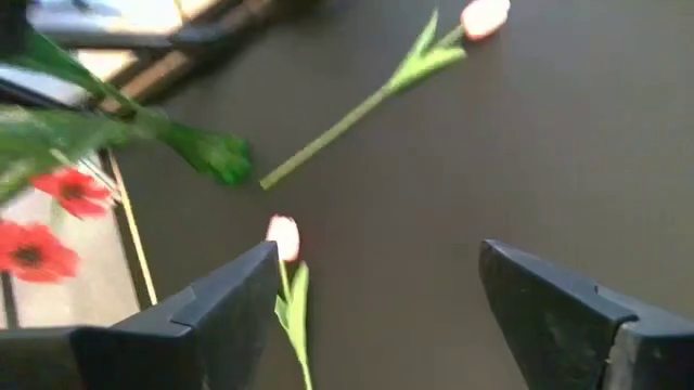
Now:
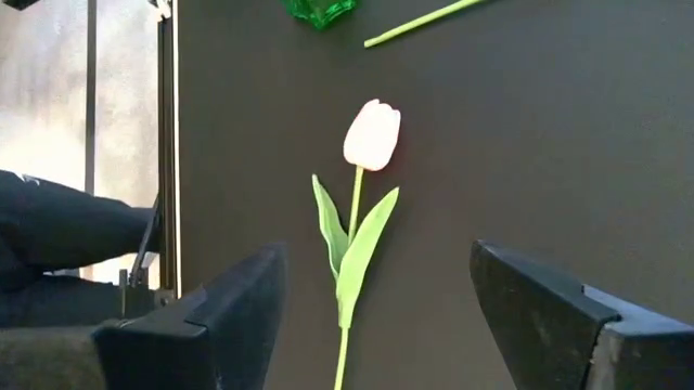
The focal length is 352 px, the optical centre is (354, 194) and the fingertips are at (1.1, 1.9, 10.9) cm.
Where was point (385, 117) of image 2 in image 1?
[287, 226]
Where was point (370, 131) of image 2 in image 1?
[280, 233]
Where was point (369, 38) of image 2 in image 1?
[262, 178]
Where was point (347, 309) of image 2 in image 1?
[300, 347]
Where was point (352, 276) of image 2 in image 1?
[297, 325]
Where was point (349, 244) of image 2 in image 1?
[290, 307]
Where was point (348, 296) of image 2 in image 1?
[298, 336]
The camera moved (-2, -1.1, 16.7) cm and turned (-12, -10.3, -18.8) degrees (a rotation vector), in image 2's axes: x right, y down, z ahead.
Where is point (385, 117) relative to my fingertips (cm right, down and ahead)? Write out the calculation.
Match in image 1: (287, 226)
Lens distortion: small
With the camera's turn undone = (287, 226) rotated by (12, 10.3, 18.8) degrees = (355, 140)
Disparity in x = 355 - 385 = -30 px
Pixels from centre = 355 - 354 = 1 px
Depth = (focal length * move right - pixels from centre * move ahead) / disparity = (352 * (-2) - 1 * 16.7) / (-30) = (-704 - 16.7) / (-30) = -720.7 / (-30) = 24.0 cm
Right of the camera = (x - centre x) * depth / focal length = (385 - 354) * 24.0 / 352 = 2.1 cm
Down from the camera = (y - centre y) * depth / focal length = (117 - 194) * 24.0 / 352 = -5.2 cm
Offset = (right, down, depth) - fingertips = (2.1, -5.2, 24.0) - (1.1, 1.9, 10.9) = (1.0, -7.1, 13.1) cm
Between the fingers? no
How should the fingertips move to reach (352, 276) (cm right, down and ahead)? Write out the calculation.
Match in image 1: (297, 325)
Lens distortion: small
With the camera's turn undone = (297, 325) rotated by (12, 10.3, 18.8) degrees = (336, 232)
Disparity in y = 232 - 276 = -44 px
Pixels from centre = 232 - 194 = 38 px
Depth = (focal length * move down - pixels from centre * move ahead) / disparity = (352 * (-1.1) - 38 * 16.7) / (-44) = (-387.2 - 634.6) / (-44) = -1021.8 / (-44) = 23.2 cm
Right of the camera = (x - centre x) * depth / focal length = (352 - 354) * 23.2 / 352 = -0.1 cm
Down from the camera = (y - centre y) * depth / focal length = (276 - 194) * 23.2 / 352 = 5.4 cm
Offset = (right, down, depth) - fingertips = (-0.1, 5.4, 23.2) - (1.1, 1.9, 10.9) = (-1.2, 3.5, 12.3) cm
Between the fingers? no
